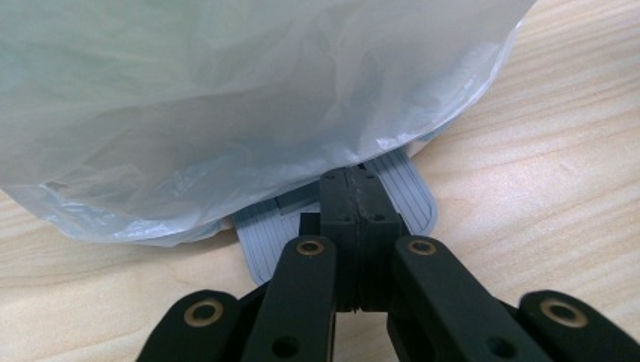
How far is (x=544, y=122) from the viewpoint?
0.460 feet

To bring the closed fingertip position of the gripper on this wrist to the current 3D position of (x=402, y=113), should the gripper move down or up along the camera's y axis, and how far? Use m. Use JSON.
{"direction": "up", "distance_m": 0.027}

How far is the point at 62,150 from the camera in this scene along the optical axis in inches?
2.52

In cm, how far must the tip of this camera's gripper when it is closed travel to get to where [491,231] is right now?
5.2

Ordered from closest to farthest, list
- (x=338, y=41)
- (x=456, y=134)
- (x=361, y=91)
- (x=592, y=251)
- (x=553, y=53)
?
(x=338, y=41), (x=361, y=91), (x=592, y=251), (x=456, y=134), (x=553, y=53)

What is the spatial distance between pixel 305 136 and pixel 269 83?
2.7 centimetres

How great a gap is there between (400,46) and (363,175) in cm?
3.8

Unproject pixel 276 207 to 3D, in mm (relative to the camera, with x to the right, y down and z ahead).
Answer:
(-15, 9, 114)

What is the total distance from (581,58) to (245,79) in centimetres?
18.0

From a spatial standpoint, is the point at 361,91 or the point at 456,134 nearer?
the point at 361,91

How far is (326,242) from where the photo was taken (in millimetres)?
72

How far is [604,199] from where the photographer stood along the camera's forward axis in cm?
11.5

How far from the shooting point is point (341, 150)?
0.10 meters

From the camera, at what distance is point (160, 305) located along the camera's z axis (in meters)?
0.12

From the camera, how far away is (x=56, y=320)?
0.12 meters

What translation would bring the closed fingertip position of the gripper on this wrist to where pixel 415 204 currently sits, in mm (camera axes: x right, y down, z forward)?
(24, 1, 3)

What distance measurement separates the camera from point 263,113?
7.8 centimetres

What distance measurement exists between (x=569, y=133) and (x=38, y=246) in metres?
0.23

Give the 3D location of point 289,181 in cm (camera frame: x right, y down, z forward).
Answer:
(-1.0, 0.0, 10.2)

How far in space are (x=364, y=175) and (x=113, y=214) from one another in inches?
2.91

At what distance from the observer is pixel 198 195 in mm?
96

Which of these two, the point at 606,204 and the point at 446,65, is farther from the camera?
the point at 606,204

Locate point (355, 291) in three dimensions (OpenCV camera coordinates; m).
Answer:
(0.009, 0.027, 0.079)

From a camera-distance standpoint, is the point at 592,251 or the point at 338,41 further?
the point at 592,251

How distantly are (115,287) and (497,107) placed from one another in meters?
0.18

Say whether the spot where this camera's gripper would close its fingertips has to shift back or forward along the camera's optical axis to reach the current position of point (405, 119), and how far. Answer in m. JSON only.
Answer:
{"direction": "back", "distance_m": 0.018}

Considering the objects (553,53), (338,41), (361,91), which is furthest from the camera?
(553,53)
